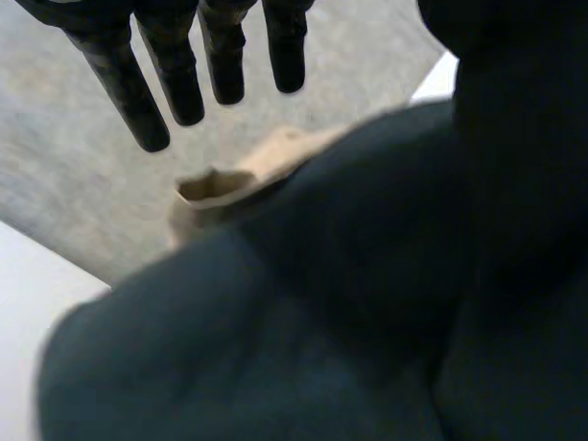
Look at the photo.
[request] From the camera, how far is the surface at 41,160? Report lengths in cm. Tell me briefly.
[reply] Close to 49 cm.
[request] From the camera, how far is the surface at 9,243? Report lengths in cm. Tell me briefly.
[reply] Close to 46 cm.
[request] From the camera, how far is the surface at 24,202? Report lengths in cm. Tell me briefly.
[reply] Close to 49 cm.
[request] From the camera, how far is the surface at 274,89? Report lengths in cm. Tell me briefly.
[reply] Close to 53 cm.
